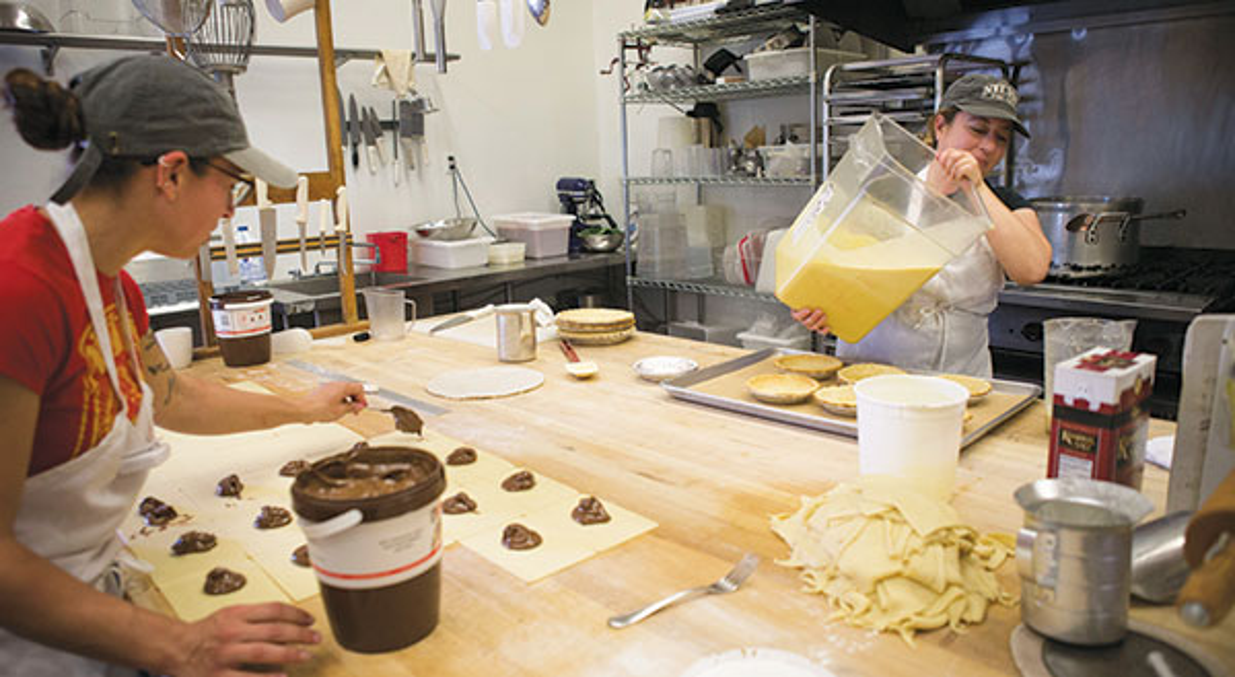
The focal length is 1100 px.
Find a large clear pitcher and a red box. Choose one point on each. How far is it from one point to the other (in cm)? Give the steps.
Large clear pitcher: at (873, 231), depth ≈ 177.5 cm
Red box: at (1102, 416), depth ≈ 130.1 cm
Difference across the image ≈ 31.1 cm
Depth difference = 177.5 − 130.1 = 47.4 cm
Straight-line distance = √(difference across the image² + depth difference²) = √(31.1² + 47.4²) = 56.7 cm
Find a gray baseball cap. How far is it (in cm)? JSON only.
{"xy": [161, 120], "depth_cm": 126.1}
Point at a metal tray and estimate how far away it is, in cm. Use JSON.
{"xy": [822, 418], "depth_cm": 179.5}
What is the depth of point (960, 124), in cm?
229.2
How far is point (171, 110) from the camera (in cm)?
127.0
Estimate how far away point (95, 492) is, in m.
1.295
